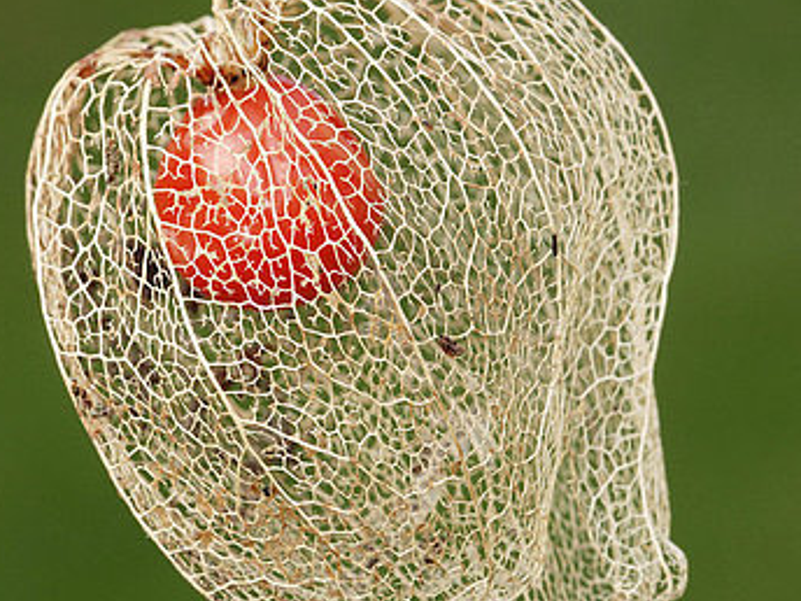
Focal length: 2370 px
Please report the distance between the lens and the red berry.
1) 0.138 m
2) 0.058 m
3) 0.090 m
4) 0.213 m
Answer: 1
what is distance of the skeletal husk to the camera
1) 0.139 m
2) 0.229 m
Answer: 1
the depth at the spot at column 345, row 355?
1) 0.081 m
2) 0.141 m
Answer: 2
What depth would a depth sensor at the camera report for the spot at column 364, row 341?
1) 0.140 m
2) 0.066 m
3) 0.031 m
Answer: 1
the depth at the spot at column 189, row 180?
1) 0.073 m
2) 0.140 m
3) 0.038 m
Answer: 2
Estimate depth: the spot at column 445, row 560.
1) 0.146 m
2) 0.257 m
Answer: 1
What's the length of the vector from the red berry seen at column 266, row 196 to the skeletal husk seen at column 399, row 376?
1) 0.024 m
2) 0.013 m
3) 0.044 m
Answer: 2
Estimate, in the real 3D scene, the distance from the spot at column 445, row 560 to the spot at column 364, row 341.
Answer: 0.016 m
